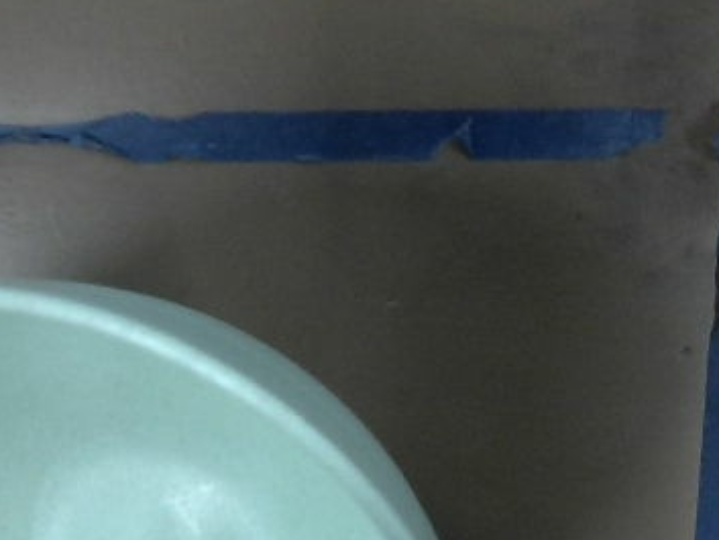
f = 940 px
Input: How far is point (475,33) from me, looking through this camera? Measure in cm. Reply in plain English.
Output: Point (475,33) sits 18.9 cm from the camera.
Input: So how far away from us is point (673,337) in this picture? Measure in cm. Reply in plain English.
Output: Looking through the camera, point (673,337) is about 19.8 cm away.
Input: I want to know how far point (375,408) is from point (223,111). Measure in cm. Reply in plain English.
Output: The vector from point (375,408) to point (223,111) has a length of 7.0 cm.
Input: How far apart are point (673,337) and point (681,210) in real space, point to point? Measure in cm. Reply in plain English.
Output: Going straight from point (673,337) to point (681,210) covers 2.7 cm.
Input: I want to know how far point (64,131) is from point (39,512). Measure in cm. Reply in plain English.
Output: Point (64,131) and point (39,512) sit about 7.7 cm from each other.
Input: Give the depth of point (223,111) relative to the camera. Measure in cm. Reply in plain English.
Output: The camera is separated from point (223,111) by 19.3 cm.
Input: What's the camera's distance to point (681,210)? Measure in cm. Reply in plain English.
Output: The distance from the camera to point (681,210) is 19.3 cm.
